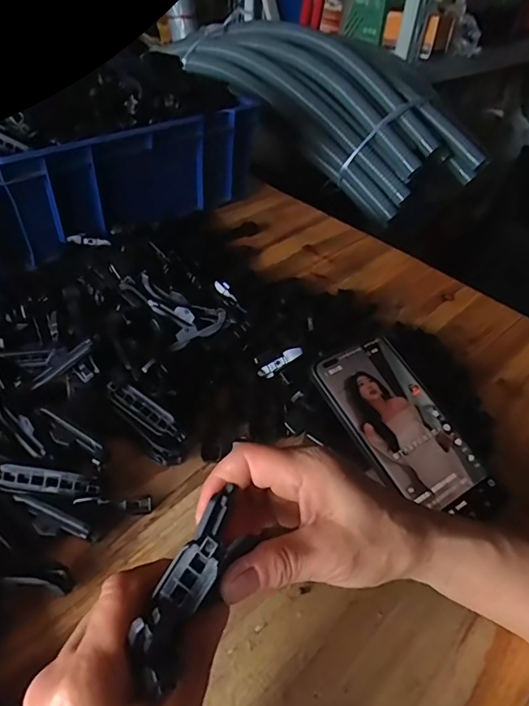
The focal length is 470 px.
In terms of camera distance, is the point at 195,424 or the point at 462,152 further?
the point at 462,152

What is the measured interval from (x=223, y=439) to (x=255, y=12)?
1092mm

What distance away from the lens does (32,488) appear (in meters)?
0.317

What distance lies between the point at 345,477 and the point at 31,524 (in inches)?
8.42

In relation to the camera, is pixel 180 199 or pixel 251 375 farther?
pixel 180 199

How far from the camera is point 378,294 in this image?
1.728ft

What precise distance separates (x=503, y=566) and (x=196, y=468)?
21.0 centimetres

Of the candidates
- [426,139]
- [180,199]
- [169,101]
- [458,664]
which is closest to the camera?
[458,664]

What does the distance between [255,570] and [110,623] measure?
6.4 centimetres

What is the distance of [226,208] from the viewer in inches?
25.28

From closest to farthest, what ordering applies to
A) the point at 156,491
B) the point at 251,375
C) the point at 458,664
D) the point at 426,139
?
the point at 458,664 → the point at 156,491 → the point at 251,375 → the point at 426,139

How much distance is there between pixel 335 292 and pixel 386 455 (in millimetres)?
220

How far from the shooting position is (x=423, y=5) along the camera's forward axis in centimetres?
81.7

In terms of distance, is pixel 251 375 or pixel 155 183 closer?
pixel 251 375

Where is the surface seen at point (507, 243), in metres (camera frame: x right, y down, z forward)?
(0.703, -0.318, 1.348)

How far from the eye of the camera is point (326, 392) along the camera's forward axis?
0.366 m

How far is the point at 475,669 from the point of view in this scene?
0.273 metres

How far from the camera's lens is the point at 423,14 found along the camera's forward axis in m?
0.828

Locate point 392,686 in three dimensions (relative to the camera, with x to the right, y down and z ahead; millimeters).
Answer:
(73, 191, 267)

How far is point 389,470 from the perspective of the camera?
33.8 centimetres

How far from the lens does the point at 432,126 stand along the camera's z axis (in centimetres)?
76.4

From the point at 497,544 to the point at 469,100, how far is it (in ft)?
3.979

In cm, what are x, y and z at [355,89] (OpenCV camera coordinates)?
(14.8, -42.7, 75.6)
